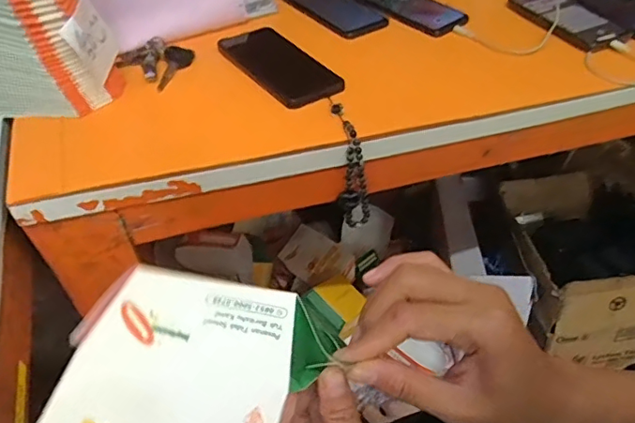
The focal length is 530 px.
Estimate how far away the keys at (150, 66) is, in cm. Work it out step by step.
Opposite edges: (115, 65), (195, 56)
Physical span parallel to the image plane ≈ 9.2 cm
Span in pixels = √((195 − 115)² + (65 − 56)²) = 81 px
Depth = focal length × physical span ÷ span in pixels = 530 × 9.2 ÷ 81 = 60.2 cm
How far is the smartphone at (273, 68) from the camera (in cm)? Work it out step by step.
Opposite edges: (218, 41), (344, 89)
Physical span parallel to the image plane ≈ 15.9 cm
Span in pixels = √((344 − 218)² + (89 − 41)²) = 135 px
Depth = focal length × physical span ÷ span in pixels = 530 × 15.9 ÷ 135 = 62.4 cm
